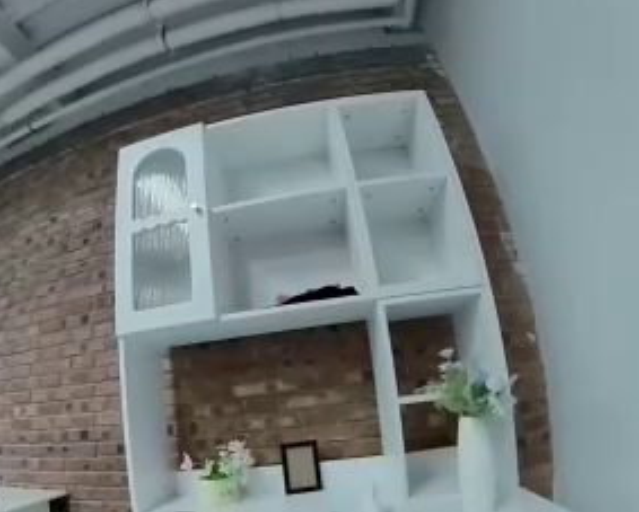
Range to the spot at 80,210? In m, please. -> about 1.342 m
Estimate how far from the lens the spot at 163,495 is. In m, please. -> about 0.773 m
Quick check: how far is the spot at 19,68 from the spot at 163,495? In m, please. -> about 1.826 m
camera to the spot at 317,330 distance pls
In m, please. -> about 1.113 m
At what distance from the camera does the spot at 430,147 appear? In m, please. -> about 1.066 m
Please identify which of the spot at 37,456 and the spot at 19,68 is nearest the camera. -> the spot at 37,456
camera to the spot at 247,102 distance pls
In m, please. -> about 1.508 m
Say how far the spot at 80,210 is from the spot at 37,456. In m, please. -> about 1.107 m
